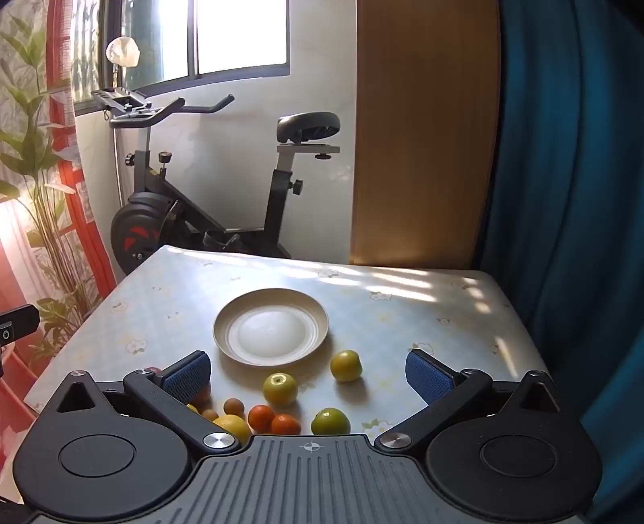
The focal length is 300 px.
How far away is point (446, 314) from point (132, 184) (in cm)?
151.8

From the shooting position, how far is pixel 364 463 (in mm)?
51

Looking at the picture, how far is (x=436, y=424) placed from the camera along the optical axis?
62 mm

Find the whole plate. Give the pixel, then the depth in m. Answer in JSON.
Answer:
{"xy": [271, 327], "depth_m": 0.529}

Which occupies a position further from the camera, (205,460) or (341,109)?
(341,109)

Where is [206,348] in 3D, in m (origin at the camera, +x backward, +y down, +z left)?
(-0.490, 0.113, 0.178)

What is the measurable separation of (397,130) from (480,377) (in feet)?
1.97

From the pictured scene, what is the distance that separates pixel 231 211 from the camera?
138.0 cm

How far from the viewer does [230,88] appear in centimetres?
105.2

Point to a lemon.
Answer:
(232, 427)

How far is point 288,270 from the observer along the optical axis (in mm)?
697

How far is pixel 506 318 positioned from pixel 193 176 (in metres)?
1.36

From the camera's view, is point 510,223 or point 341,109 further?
point 341,109

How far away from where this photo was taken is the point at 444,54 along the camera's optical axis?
0.44 metres

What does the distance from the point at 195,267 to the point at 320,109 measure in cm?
82.0

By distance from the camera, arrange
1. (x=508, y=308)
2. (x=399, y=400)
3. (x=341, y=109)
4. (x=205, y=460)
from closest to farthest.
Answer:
(x=205, y=460), (x=399, y=400), (x=508, y=308), (x=341, y=109)

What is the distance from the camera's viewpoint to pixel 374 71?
0.49 meters

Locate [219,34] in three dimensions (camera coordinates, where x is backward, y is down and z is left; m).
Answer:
(-1.013, -1.171, 0.424)

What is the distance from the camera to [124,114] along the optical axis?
0.79 metres
